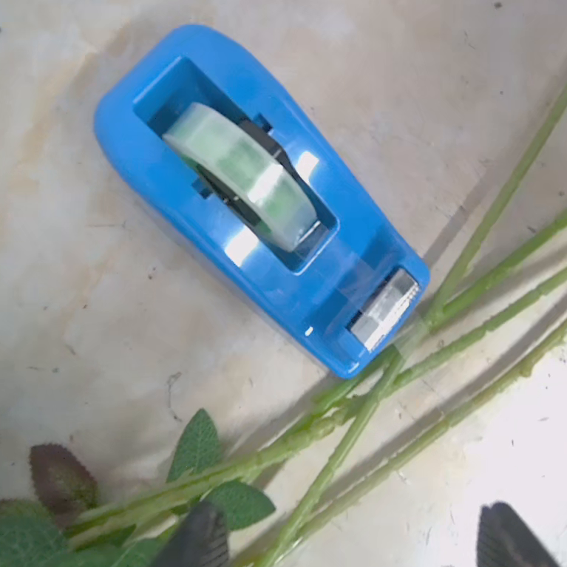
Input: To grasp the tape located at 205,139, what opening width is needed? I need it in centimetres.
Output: 1.5
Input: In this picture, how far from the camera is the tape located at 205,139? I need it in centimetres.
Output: 13.7
